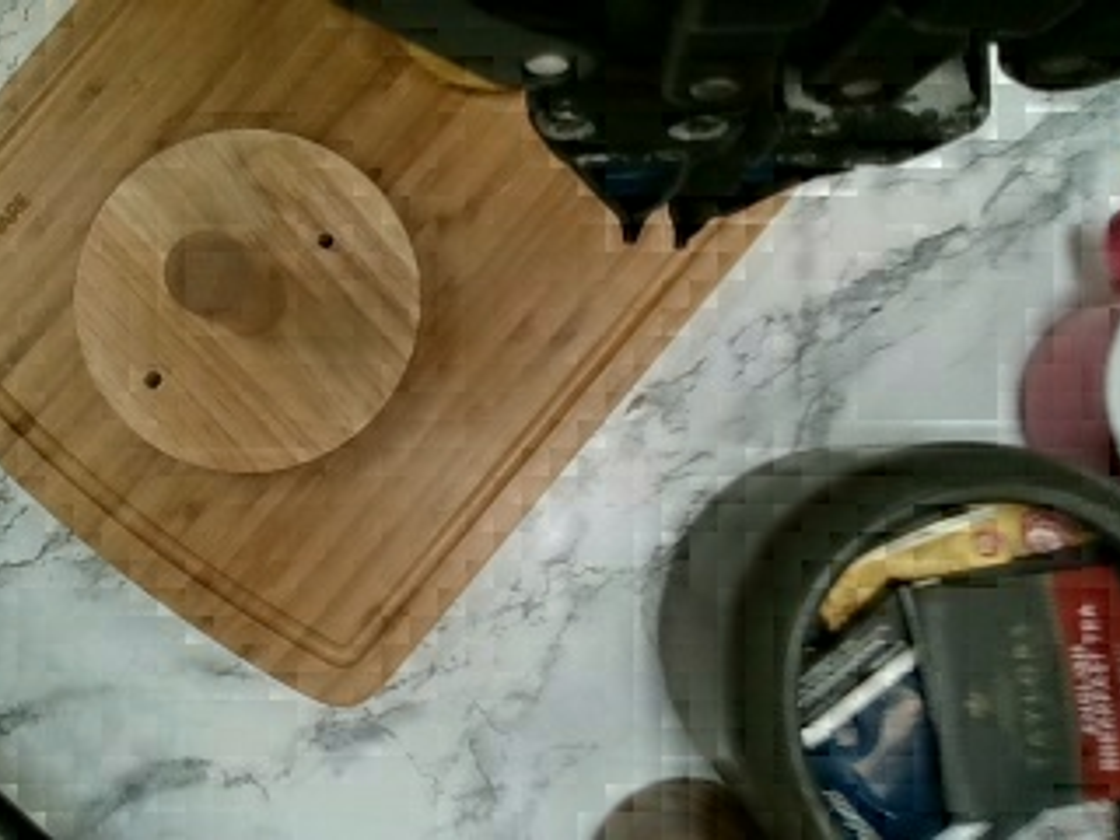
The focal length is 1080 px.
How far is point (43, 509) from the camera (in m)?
0.483
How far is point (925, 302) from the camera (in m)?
0.486
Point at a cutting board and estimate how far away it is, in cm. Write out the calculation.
Pixel: (313, 554)
Edge pixels: (40, 49), (554, 476)
Apparent size = sqrt((554 - 40)**2 + (476 - 49)**2) = 668 px
True size ~ 29.7 cm
Distance from the camera = focal length * true size / apparent size = 1080 * 29.7 / 668 = 48.0 cm
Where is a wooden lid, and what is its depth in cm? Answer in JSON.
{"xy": [246, 285], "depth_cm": 38.4}
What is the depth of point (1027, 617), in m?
0.354
